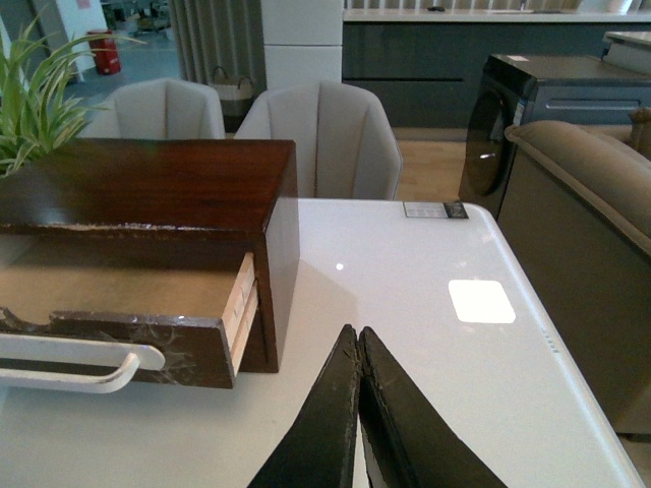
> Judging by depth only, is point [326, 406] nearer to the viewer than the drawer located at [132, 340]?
Yep.
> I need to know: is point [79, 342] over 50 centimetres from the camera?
Nope.
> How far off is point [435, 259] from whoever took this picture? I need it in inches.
That's 29.0 inches.
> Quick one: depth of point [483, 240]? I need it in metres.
Roughly 0.793 metres from the viewpoint.
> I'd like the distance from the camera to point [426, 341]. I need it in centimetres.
57.3 centimetres from the camera.
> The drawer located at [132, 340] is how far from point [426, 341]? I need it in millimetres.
It's about 395 millimetres.
